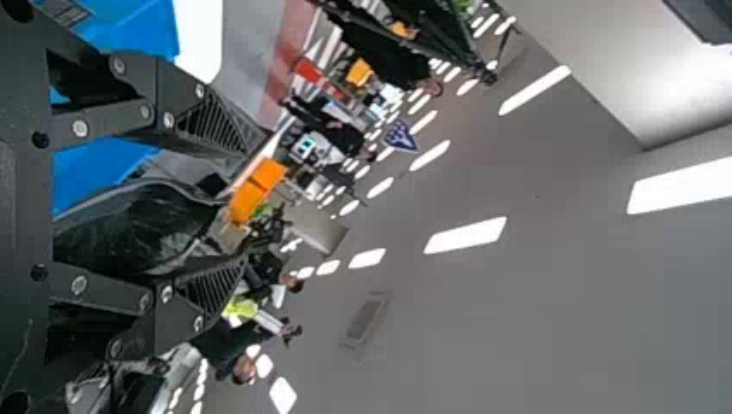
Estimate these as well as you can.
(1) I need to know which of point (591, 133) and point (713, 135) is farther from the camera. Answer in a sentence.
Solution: That's point (591, 133).
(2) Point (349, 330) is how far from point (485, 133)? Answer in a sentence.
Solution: It comes to 3.18 metres.
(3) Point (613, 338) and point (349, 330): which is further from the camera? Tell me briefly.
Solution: Farther: point (349, 330)
